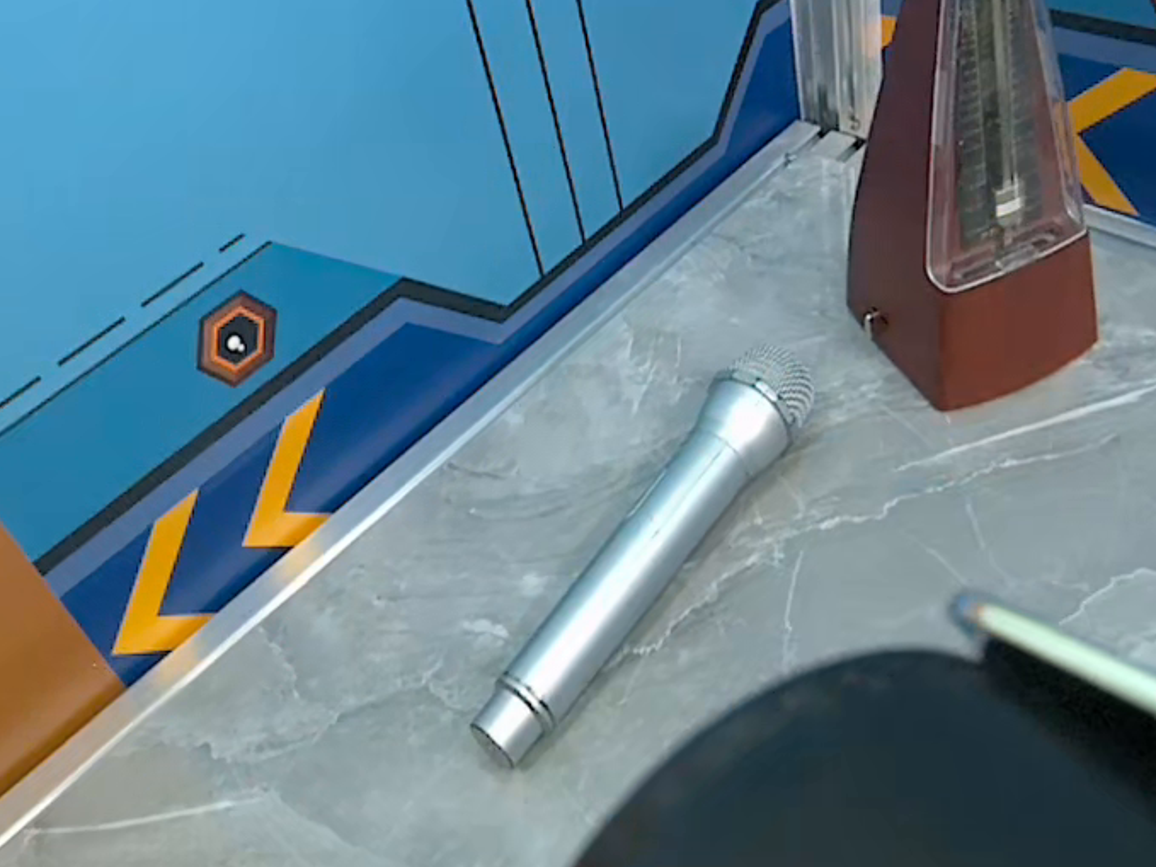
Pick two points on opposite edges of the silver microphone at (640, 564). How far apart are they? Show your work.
Actual size ~ 22.9 cm
Edges: (502, 756), (791, 357)
Apparent size = sqrt((791 - 502)**2 + (756 - 357)**2) = 493 px
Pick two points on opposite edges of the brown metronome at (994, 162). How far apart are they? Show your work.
Actual size ~ 9.8 cm
Edges: (858, 186), (1069, 150)
Apparent size = sqrt((1069 - 858)**2 + (186 - 150)**2) = 214 px
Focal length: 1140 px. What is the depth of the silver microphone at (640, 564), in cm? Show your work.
Depth = focal length * actual size / apparent size = 1140 * 22.9 / 493 = 53.0 cm
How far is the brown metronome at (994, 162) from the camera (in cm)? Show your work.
Depth = focal length * actual size / apparent size = 1140 * 9.8 / 214 = 52.2 cm
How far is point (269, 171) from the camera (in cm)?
55.6
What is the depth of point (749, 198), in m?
0.75
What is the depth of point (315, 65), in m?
0.56
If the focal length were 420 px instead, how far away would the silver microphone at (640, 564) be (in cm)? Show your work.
Depth = focal length * actual size / apparent size = 420 * 22.9 / 493 = 19.5 cm
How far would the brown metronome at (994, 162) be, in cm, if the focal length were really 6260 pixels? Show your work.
Depth = focal length * actual size / apparent size = 6260 * 9.8 / 214 = 286.7 cm
